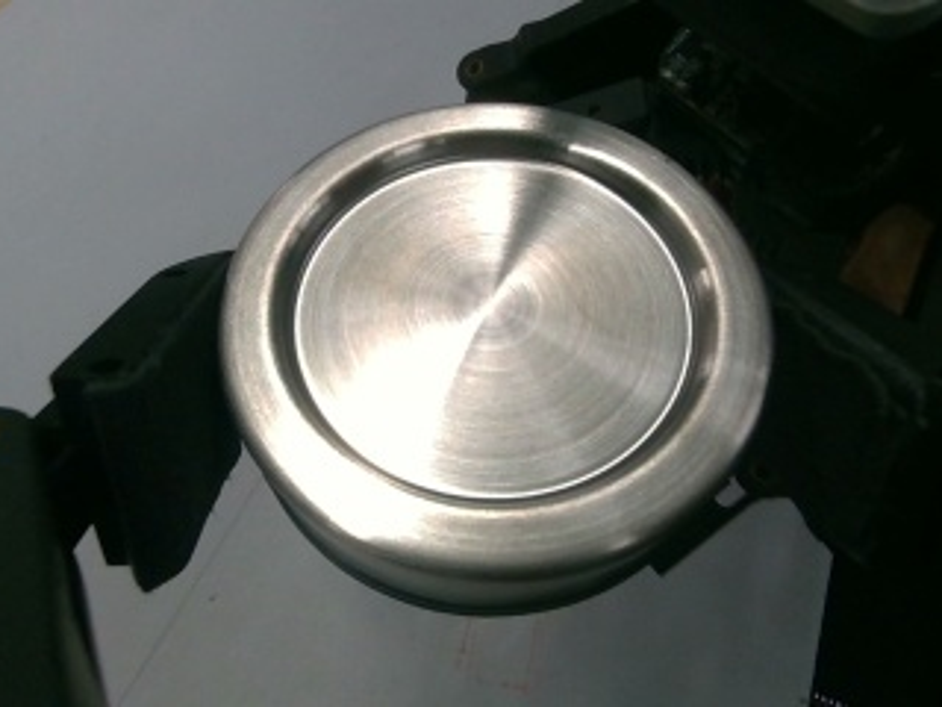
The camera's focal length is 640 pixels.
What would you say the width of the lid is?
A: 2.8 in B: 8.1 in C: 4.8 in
A
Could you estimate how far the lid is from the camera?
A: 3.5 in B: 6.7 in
A
